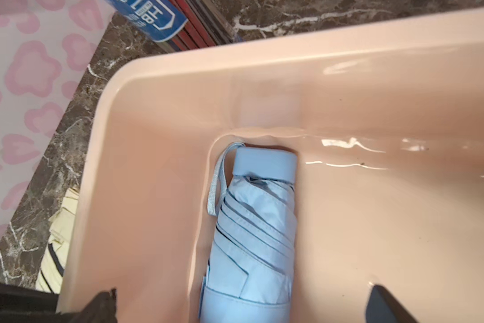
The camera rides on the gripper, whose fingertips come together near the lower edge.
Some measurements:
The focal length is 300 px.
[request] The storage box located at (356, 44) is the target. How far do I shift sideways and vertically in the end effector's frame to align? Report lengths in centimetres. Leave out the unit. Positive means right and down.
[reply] 4.8, -6.5
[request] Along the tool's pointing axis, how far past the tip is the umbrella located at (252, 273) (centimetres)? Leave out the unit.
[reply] 8.6
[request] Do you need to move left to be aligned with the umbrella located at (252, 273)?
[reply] nope
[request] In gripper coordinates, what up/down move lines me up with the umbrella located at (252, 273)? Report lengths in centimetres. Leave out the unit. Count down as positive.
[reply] 8.3
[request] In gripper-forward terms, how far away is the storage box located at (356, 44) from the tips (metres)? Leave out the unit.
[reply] 0.065
